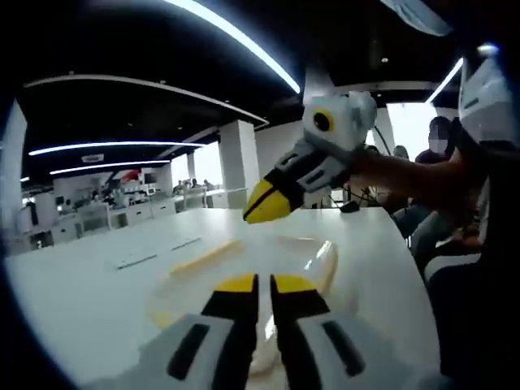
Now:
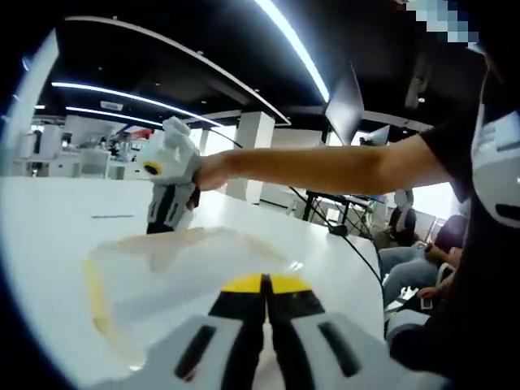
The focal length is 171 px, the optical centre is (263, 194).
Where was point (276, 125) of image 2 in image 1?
[255, 128]
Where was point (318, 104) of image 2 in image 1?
[290, 95]
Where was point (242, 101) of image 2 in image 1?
[216, 116]
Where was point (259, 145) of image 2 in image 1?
[246, 153]
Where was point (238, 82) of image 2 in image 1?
[207, 99]
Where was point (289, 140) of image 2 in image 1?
[275, 138]
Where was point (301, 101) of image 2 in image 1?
[272, 98]
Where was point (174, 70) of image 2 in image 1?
[142, 106]
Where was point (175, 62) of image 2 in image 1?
[141, 98]
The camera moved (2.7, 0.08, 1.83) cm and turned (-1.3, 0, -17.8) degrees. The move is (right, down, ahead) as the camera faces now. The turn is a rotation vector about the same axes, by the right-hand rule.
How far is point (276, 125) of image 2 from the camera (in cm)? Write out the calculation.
Same point in image 1: (255, 128)
Lens distortion: small
With the camera's turn undone = (255, 128) rotated by (1.3, 0, 17.8) degrees = (276, 124)
Shift in y = 124 − 125 = -1 px, too small to triangulate
Estimated depth ≈ 539.7 cm
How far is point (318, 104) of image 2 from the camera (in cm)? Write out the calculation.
Same point in image 1: (290, 95)
Lens distortion: too large to triangulate
Estimated depth ≈ 371.3 cm
